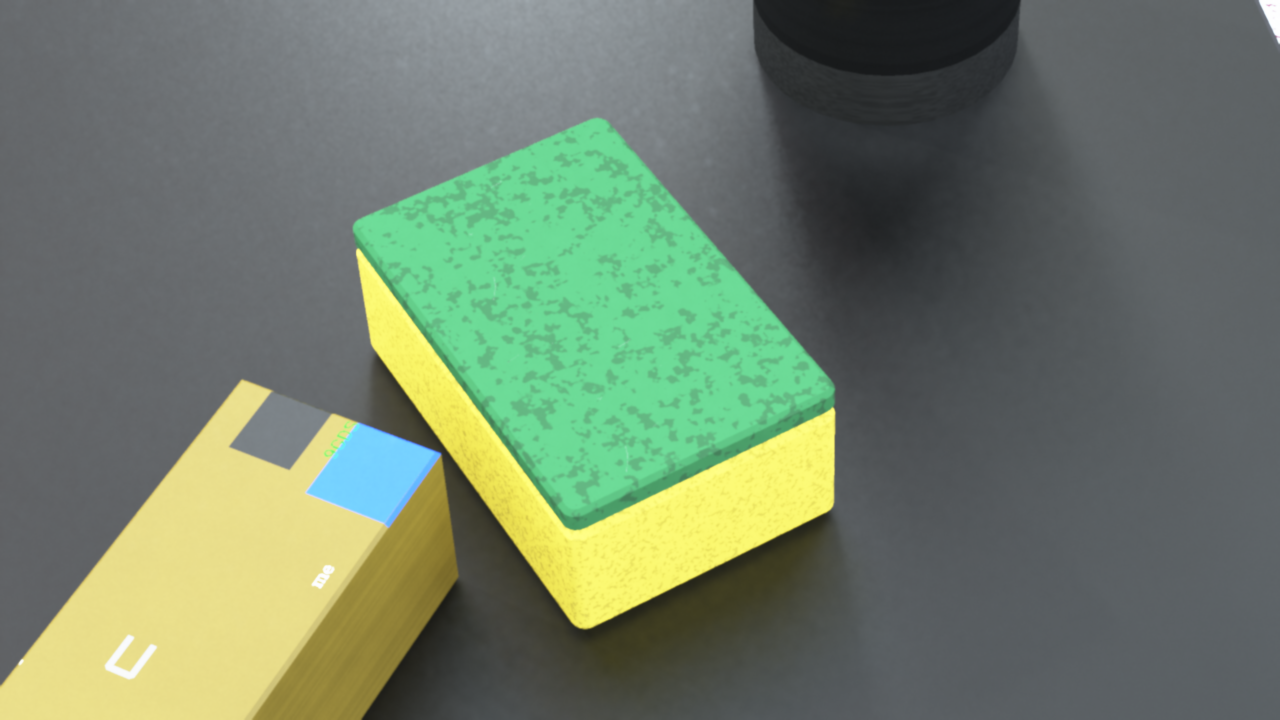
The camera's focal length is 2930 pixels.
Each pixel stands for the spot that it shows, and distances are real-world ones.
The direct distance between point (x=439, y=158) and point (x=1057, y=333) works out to 143 mm.
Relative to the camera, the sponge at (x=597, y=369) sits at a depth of 556 mm.
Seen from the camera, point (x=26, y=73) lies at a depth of 673 mm.
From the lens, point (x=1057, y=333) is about 607 mm away.
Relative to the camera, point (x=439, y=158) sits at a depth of 649 mm.
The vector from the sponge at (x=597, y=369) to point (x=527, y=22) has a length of 147 mm.
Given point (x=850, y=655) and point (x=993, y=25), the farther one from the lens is point (x=993, y=25).
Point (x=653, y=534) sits 549 mm from the camera.
